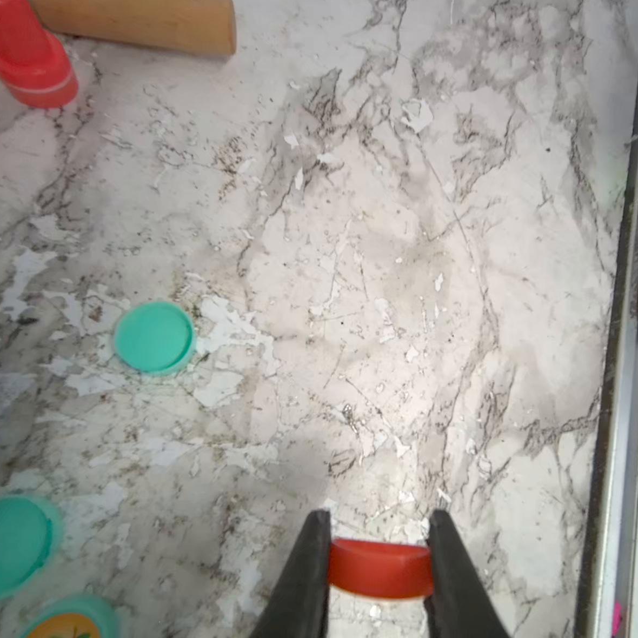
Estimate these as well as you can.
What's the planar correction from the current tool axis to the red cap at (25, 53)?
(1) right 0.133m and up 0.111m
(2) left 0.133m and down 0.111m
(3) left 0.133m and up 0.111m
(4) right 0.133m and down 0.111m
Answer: (3) left 0.133m and up 0.111m
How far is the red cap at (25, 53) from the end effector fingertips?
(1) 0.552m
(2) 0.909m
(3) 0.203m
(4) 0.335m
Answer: (3) 0.203m
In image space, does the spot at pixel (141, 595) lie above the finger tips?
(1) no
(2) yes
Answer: (1) no
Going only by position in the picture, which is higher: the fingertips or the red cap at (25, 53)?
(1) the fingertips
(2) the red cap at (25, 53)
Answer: (2) the red cap at (25, 53)
